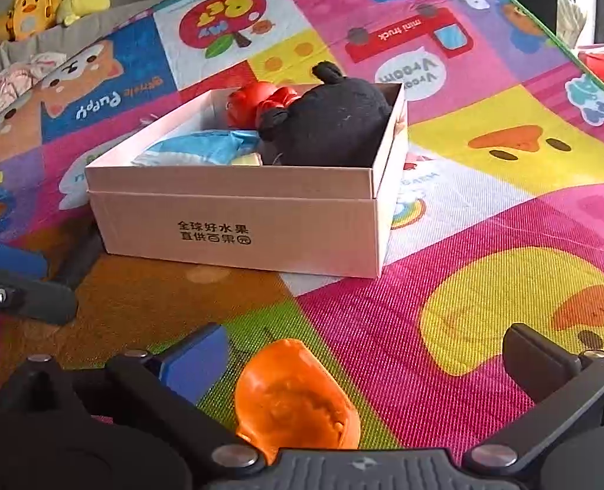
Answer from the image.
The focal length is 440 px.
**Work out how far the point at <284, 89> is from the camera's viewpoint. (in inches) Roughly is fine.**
14 in

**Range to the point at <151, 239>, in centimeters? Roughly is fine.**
28 cm

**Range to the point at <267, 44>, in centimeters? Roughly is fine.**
53 cm

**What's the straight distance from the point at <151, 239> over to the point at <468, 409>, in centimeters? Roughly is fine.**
22 cm

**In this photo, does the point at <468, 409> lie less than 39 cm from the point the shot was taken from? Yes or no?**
Yes

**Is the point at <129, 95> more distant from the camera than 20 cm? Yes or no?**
Yes

